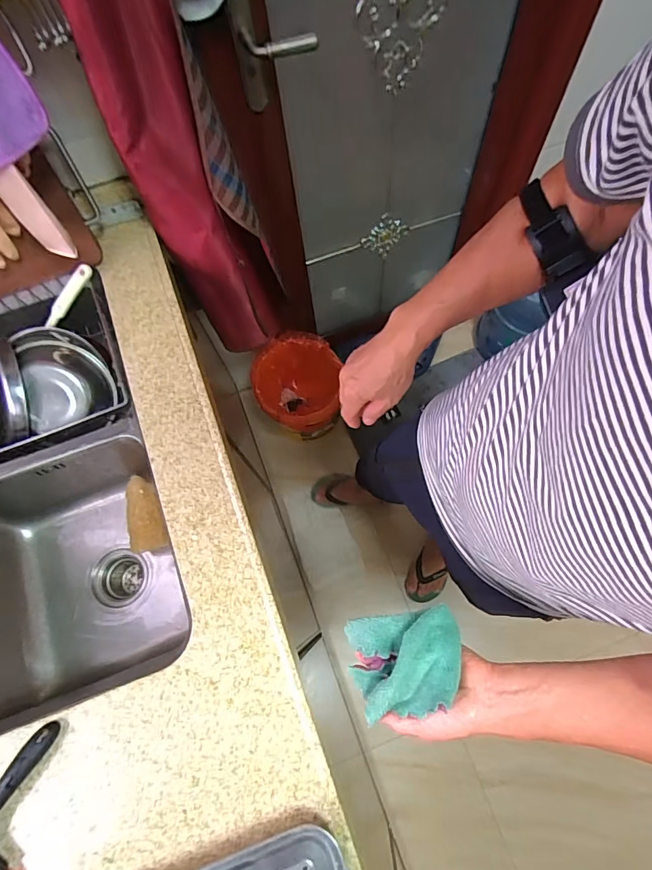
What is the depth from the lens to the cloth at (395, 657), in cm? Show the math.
Edges: (349, 672), (461, 652)
True size parallel to the image plane ≈ 11.5 cm
Size in the image = √((461 − 349)² + (672 − 652)²) = 114 px
Focal length ≈ 430 px
Distance from the camera = focal length × true size ÷ size in the image = 430 × 11.5 ÷ 114 = 43.4 cm
